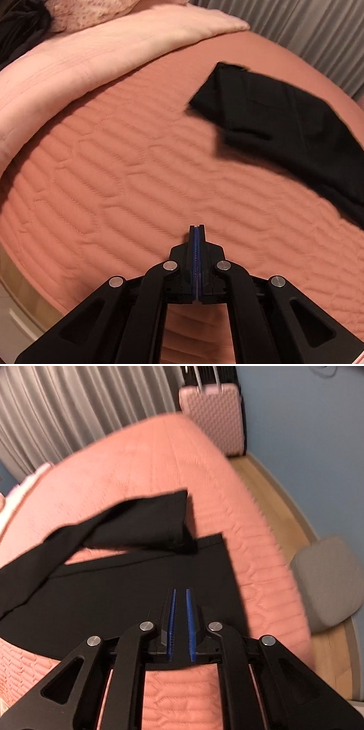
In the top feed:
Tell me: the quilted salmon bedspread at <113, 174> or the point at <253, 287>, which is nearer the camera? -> the point at <253, 287>
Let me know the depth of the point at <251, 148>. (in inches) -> 5.4 in
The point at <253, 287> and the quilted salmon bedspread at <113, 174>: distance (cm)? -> 10.5 cm
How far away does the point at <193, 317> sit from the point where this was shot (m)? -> 0.081 m
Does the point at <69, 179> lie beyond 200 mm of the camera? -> no
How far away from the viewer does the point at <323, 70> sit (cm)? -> 94.4 cm
